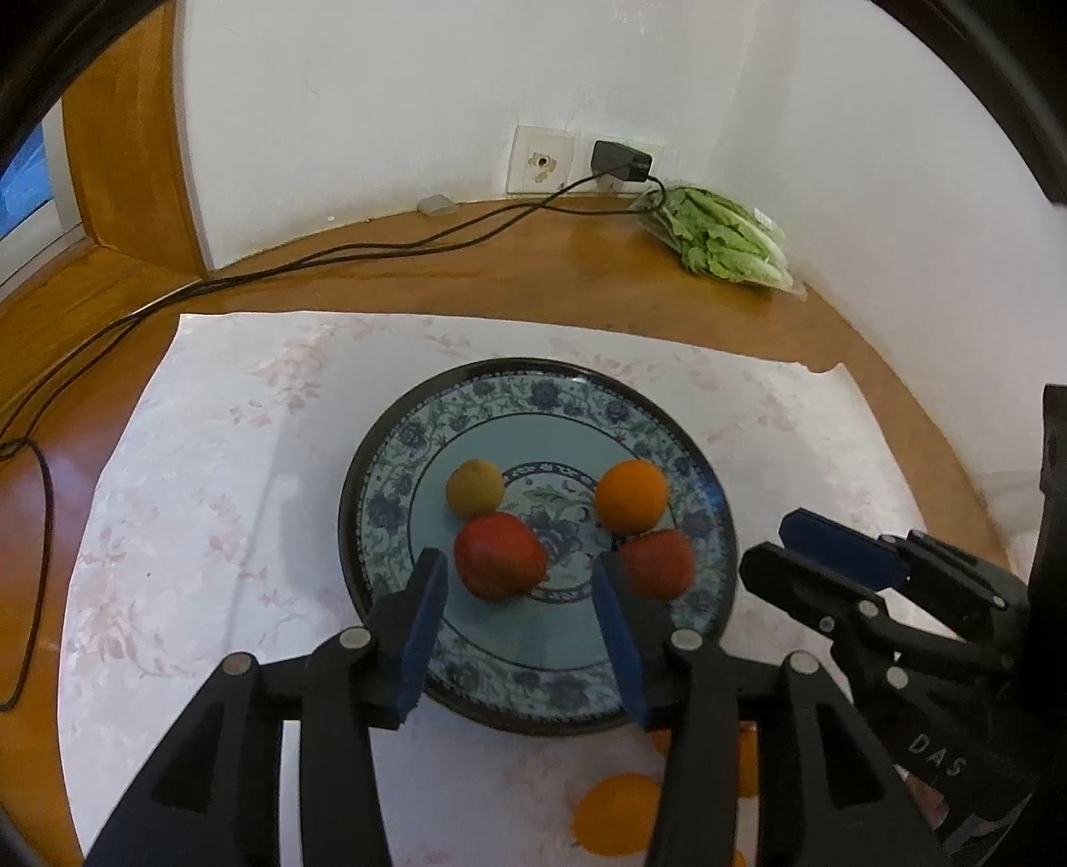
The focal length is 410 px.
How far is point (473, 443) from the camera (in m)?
0.19
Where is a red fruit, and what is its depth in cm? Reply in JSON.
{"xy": [501, 561], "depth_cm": 13.9}
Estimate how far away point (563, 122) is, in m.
0.36
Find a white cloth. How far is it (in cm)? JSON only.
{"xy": [209, 546], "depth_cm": 14.2}
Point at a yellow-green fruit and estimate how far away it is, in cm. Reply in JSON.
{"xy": [475, 485], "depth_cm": 16.3}
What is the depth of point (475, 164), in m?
0.36
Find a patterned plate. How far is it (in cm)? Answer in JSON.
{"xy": [524, 663], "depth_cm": 14.1}
